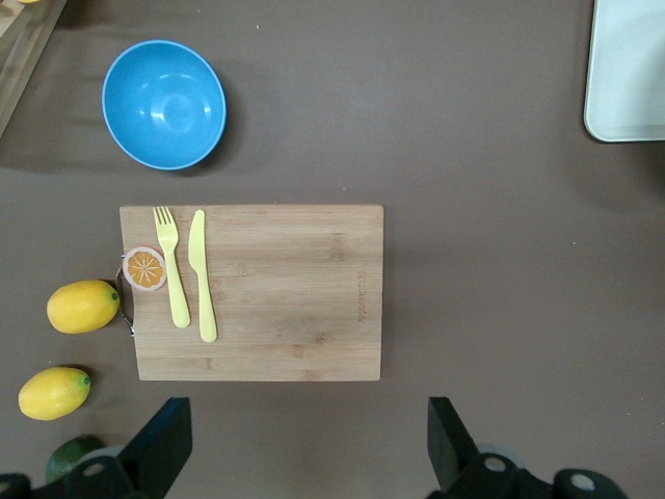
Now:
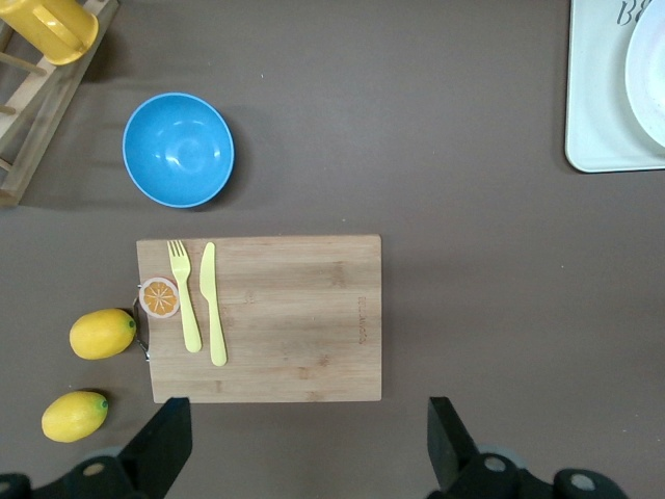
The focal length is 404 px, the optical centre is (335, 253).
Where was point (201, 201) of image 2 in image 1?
[189, 163]
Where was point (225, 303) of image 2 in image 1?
[216, 275]
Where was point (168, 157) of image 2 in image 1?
[154, 114]
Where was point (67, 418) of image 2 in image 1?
[45, 395]
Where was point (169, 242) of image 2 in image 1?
[155, 209]
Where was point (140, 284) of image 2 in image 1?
[124, 254]
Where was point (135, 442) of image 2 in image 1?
on the gripper
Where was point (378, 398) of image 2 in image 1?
[377, 378]
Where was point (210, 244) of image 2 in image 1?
[199, 212]
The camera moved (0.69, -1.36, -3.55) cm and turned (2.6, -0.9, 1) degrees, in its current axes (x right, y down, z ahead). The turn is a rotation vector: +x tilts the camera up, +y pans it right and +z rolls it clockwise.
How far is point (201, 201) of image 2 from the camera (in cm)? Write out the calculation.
In image 1: (189, 163)
Lens distortion: small
Corrected for the turn = (189, 163) rotated by (-2.6, 0.9, -1) degrees = (196, 185)
Parallax in y = 185 − 201 = -16 px
Pixels from centre = 185 − 253 = -68 px
Depth = (focal length × move down − pixels from centre × move ahead) ÷ parallax = (404 × (-1.36) − (-68) × (-3.55)) ÷ (-16) = (-549.44 − 241.4) ÷ (-16) = -790.84 ÷ (-16) = 49.4 cm
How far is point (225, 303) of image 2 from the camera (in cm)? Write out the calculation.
In image 1: (216, 275)
Lens distortion: small
Corrected for the turn = (216, 275) rotated by (-2.6, 0.9, -1) degrees = (223, 295)
Parallax in y = 295 − 303 = -8 px, too small to triangulate
Depth by eye ≈ 55.0 cm
